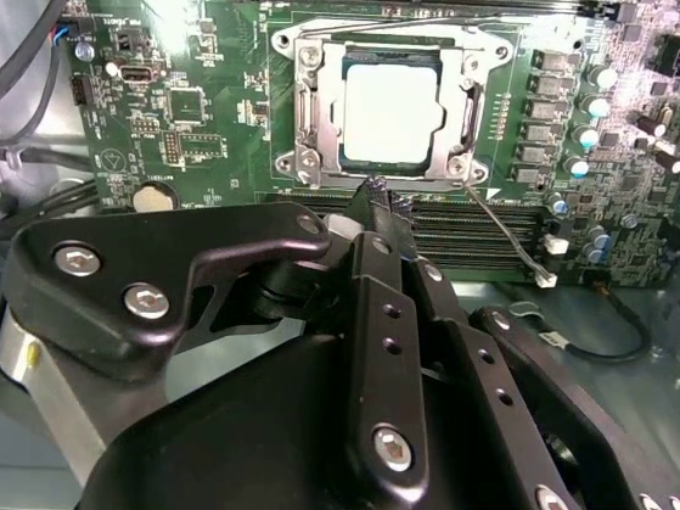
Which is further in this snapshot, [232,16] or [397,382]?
[232,16]

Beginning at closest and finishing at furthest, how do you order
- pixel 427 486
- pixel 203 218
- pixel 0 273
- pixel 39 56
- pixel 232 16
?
pixel 427 486, pixel 203 218, pixel 232 16, pixel 39 56, pixel 0 273

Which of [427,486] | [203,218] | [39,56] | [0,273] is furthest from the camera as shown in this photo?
[0,273]

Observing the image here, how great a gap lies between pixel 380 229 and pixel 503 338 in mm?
44

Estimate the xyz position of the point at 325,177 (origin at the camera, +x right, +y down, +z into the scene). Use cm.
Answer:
(-0.7, -3.8, 23.4)

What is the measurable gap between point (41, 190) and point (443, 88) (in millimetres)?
219

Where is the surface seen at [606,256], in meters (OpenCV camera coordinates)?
(0.142, 0.001, 0.255)

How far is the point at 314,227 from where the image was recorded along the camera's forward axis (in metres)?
0.112

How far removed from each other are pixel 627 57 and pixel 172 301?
0.218 m

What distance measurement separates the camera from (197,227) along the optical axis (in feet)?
0.303

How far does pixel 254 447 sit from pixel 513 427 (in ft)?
0.135

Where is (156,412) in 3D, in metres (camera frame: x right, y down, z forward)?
(-0.024, 0.021, 0.064)

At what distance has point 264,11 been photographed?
0.199 metres

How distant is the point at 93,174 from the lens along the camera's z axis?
0.256 meters

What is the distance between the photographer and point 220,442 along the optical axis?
0.204 feet

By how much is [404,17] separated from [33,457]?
0.214 m

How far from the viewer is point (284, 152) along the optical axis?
0.231 metres

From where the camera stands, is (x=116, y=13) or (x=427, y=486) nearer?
(x=427, y=486)

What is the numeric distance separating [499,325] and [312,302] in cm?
4.4

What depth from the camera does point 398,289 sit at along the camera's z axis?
10.4 cm

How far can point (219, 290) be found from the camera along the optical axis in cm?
9.6

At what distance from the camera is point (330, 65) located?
0.203m

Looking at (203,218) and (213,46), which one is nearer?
(203,218)
